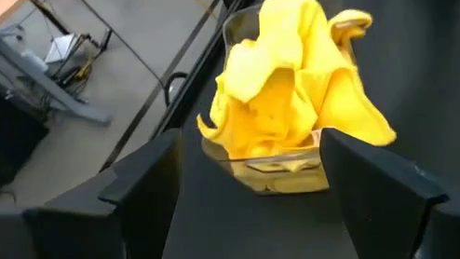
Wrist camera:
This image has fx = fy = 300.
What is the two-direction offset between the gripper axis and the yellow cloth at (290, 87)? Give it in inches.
1.8 in right, then 1.1 in down
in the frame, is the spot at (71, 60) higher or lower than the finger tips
higher
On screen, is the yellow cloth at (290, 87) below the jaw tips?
no
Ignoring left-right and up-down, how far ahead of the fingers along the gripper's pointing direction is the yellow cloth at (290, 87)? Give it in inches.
6.0 in
